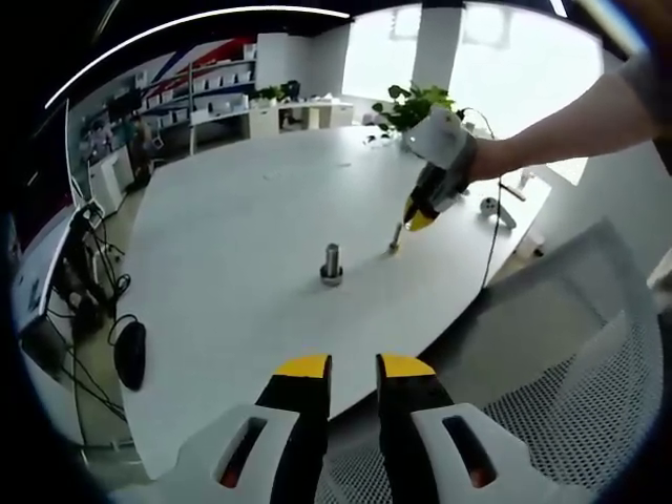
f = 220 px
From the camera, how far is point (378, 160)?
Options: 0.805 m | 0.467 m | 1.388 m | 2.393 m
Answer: 0.805 m
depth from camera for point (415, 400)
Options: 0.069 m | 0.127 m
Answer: 0.069 m
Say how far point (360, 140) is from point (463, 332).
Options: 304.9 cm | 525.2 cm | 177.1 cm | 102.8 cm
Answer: 102.8 cm
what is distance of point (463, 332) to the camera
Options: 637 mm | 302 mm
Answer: 302 mm
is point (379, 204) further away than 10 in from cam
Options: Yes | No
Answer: Yes
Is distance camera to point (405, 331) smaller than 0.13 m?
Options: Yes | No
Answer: No
